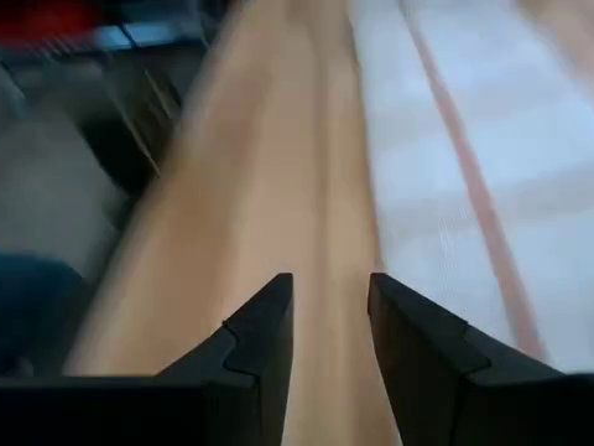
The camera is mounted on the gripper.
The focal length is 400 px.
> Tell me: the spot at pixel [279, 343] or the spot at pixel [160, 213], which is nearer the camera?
spot at pixel [279, 343]
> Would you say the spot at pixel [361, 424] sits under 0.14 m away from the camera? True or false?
true
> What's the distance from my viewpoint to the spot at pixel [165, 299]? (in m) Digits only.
0.143
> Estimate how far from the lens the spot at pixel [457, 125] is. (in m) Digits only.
0.178
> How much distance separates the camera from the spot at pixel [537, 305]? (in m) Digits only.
0.116
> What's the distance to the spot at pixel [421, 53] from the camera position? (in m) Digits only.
0.227
